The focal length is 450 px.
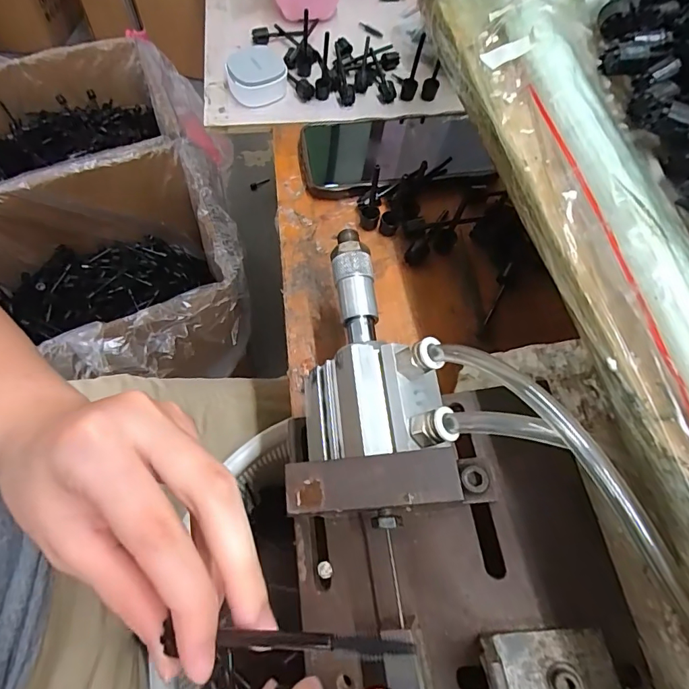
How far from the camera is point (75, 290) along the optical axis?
2.542ft

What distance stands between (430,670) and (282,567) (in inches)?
11.37

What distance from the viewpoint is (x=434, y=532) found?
0.244 m

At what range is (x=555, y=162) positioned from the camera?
0.208 m

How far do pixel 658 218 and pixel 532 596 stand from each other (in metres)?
0.173

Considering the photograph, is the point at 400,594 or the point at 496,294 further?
the point at 496,294

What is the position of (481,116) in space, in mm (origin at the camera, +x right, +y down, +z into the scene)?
(72, -123, 235)

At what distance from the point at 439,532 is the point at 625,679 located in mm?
85

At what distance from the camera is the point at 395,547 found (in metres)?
0.244

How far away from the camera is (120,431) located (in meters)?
0.159

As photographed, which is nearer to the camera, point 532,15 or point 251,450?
point 532,15

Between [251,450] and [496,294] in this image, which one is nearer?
[496,294]

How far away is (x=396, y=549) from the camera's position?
24.3 cm

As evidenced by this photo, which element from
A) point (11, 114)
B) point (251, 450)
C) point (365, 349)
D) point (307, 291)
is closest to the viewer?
point (365, 349)

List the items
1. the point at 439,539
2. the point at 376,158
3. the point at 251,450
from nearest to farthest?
the point at 439,539 → the point at 251,450 → the point at 376,158

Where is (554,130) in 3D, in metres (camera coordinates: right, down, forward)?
(0.099, -0.103, 0.213)

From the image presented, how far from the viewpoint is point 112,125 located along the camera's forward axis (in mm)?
857

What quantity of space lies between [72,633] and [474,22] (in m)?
0.513

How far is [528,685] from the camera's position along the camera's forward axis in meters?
0.215

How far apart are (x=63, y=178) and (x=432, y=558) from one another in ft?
2.485

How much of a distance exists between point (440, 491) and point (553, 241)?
11.5cm

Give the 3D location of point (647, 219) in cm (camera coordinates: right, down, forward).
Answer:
(11.6, -5.0, 18.2)

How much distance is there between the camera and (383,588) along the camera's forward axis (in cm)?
24.2
